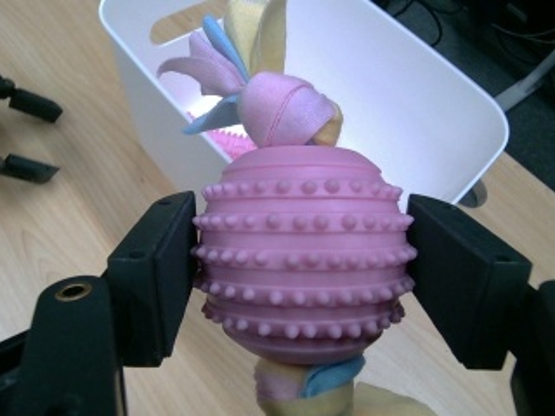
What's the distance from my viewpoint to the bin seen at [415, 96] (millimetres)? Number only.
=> 307
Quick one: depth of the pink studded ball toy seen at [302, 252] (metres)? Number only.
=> 0.076
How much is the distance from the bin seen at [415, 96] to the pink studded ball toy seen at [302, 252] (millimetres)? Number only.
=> 273
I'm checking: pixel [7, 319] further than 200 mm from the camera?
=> yes
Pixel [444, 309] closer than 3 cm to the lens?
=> no
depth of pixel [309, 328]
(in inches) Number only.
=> 3.0
